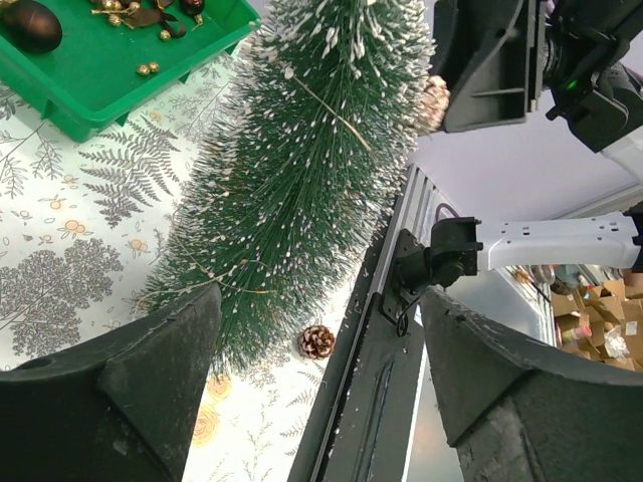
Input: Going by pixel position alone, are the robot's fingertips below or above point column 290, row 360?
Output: above
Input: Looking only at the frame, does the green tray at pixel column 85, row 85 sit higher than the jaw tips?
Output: yes
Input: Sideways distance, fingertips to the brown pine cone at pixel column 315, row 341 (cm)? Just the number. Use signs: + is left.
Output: 0.7
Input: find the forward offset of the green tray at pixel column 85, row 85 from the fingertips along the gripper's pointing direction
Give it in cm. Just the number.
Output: 33.7
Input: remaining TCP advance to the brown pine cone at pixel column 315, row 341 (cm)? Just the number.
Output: 13.3
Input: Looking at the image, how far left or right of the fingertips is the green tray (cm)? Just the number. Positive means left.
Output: 26.9
